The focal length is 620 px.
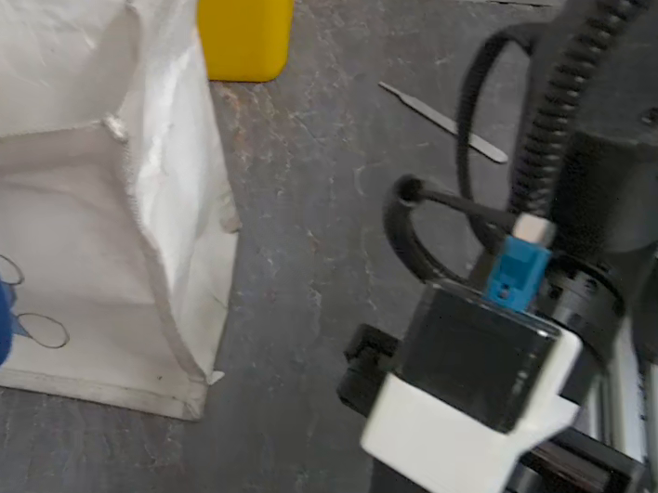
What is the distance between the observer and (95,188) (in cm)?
22.2

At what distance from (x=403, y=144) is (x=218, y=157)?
0.557ft

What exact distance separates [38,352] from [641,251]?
0.296 meters

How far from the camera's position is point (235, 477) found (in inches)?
14.14

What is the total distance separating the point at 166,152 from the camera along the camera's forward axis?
0.898ft

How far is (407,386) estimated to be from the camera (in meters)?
0.163

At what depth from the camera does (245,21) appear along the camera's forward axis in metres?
0.492

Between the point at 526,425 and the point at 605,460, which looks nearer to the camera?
the point at 526,425

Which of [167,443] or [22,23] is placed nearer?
[22,23]

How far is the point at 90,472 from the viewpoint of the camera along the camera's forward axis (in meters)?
0.350

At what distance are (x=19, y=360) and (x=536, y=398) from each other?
311 millimetres

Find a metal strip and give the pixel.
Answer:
[445, 119]

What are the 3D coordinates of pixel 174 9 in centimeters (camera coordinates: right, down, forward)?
(-7.0, -9.9, 27.3)

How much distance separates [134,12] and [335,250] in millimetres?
237

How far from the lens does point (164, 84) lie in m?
0.263

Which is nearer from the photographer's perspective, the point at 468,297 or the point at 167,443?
the point at 468,297

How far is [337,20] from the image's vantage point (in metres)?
0.574

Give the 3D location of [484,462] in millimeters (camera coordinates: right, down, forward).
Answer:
(34, 48, 159)
